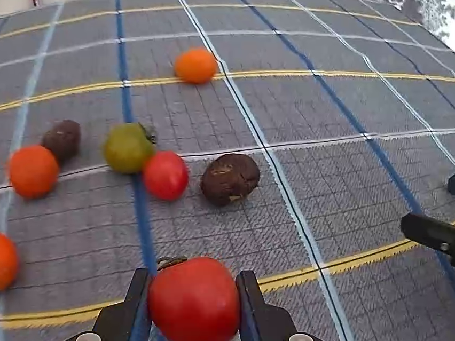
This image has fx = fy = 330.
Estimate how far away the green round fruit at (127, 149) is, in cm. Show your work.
Physical size: about 3.6 cm
Opposite edges: (114, 125), (139, 171)
Apparent size = sqrt((139 - 114)^2 + (171 - 125)^2) = 52 px
Depth = focal length * physical size / apparent size = 330 * 3.6 / 52 = 22.8 cm
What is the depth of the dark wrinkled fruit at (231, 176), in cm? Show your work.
Physical size: about 3.9 cm
Opposite edges: (202, 192), (256, 164)
Apparent size = sqrt((256 - 202)^2 + (192 - 164)^2) = 61 px
Depth = focal length * physical size / apparent size = 330 * 3.9 / 61 = 21.1 cm
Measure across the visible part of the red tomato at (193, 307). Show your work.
Physical size: about 2.9 cm
Opposite edges: (154, 323), (238, 291)
Apparent size = sqrt((238 - 154)^2 + (323 - 291)^2) = 90 px
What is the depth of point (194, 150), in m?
0.25
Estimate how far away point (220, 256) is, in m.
0.20
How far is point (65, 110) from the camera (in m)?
0.28
